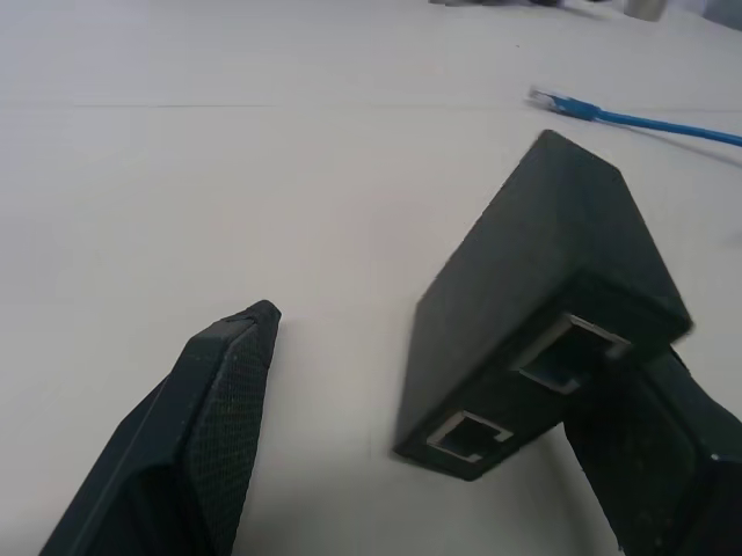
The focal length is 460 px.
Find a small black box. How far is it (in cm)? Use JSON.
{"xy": [554, 290], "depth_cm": 5.9}
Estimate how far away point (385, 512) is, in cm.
8.4
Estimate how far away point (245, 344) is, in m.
0.079
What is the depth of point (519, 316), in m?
0.063
